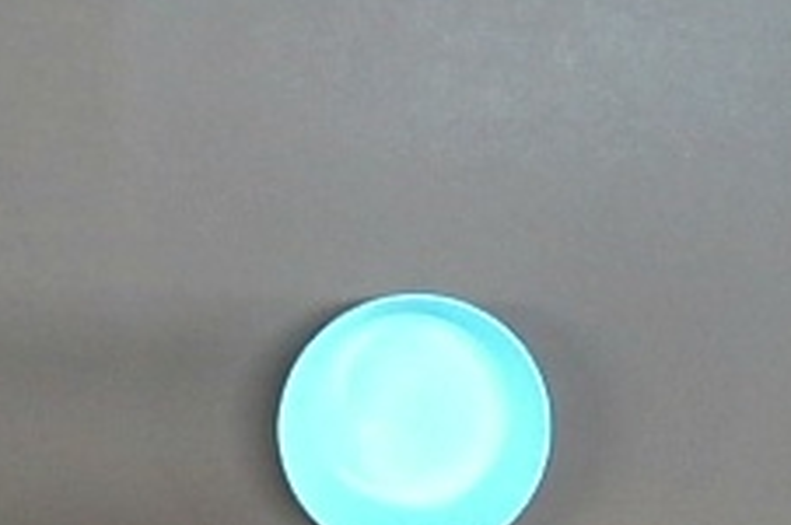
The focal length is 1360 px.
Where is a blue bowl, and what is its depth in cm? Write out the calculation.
Position in the image: (418, 414)
Edge pixels: (278, 428), (551, 428)
Apparent size = 551 − 278 = 273 px
Physical size ≈ 12.4 cm
Depth = focal length × physical size / apparent size = 1360 × 12.4 / 273 = 61.8 cm
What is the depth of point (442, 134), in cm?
61.6
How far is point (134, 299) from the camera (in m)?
0.632
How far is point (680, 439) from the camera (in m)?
0.638
